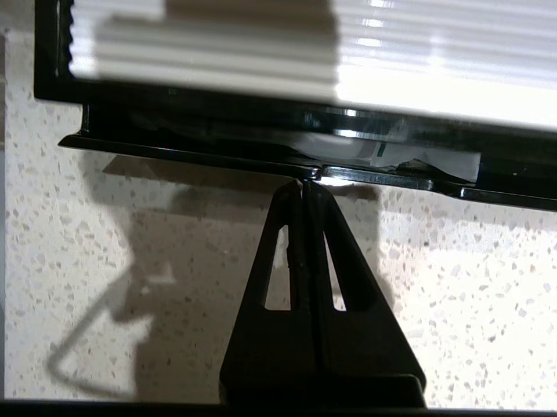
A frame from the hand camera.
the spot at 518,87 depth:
4.1 in
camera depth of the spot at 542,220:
7.2 in
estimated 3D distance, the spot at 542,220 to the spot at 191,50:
7.0 in
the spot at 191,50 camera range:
4.0 in
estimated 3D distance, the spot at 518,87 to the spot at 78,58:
4.7 in
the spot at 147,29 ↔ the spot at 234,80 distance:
1.1 in
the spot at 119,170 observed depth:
6.9 in
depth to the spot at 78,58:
4.0 in
